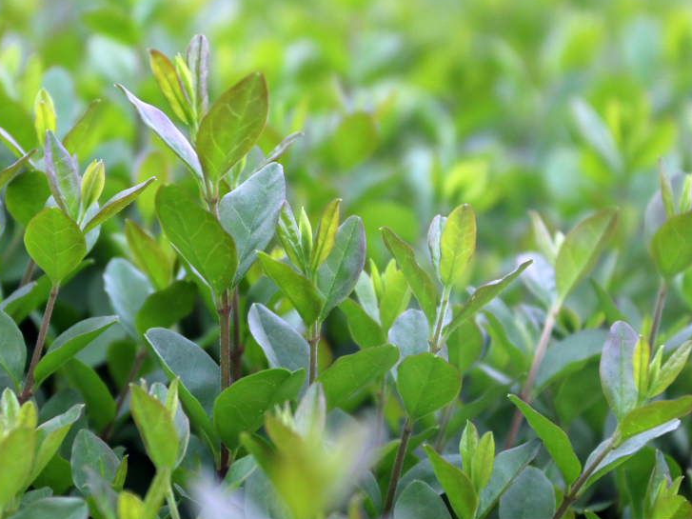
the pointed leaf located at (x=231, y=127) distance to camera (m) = 0.28
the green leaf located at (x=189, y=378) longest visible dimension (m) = 0.04
